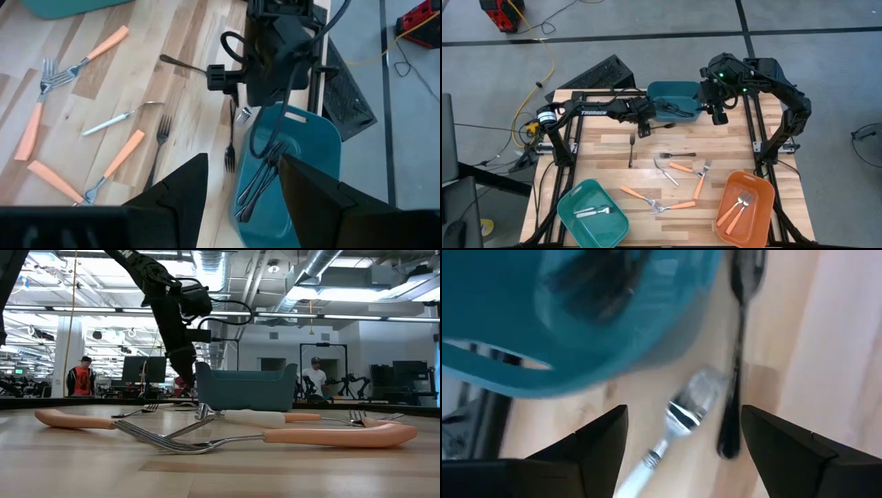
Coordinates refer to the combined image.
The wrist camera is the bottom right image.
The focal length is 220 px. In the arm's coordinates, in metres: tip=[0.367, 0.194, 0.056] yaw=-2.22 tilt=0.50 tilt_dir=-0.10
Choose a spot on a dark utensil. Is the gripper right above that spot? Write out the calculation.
Dark utensil: at (736, 359)
Where the gripper would land: (699, 407)
Gap right in the picture ≈ 0.027 m
Gap up in the picture ≈ 0.034 m
Picture right, in the arm's axes = (cos(yaw), sin(yaw)) = (cos(-2.22), sin(-2.22)) = (-0.605, -0.797)
Picture up, in the arm's axes = (-sin(yaw), cos(yaw)) = (0.797, -0.605)
Move = gap right × picture right + gap up × picture up = 0.027 × (-0.605, -0.797) + 0.034 × (0.797, -0.605) = (0.011, -0.042) m
Goal = tip + move = (0.367, 0.194) + (0.011, -0.042) = (0.378, 0.152) m
Distance to move = √(0.011² + (-0.042)²) = 0.043 m
Lined up (within 0.02 m)? 0.043 ≥ 0.02, so no
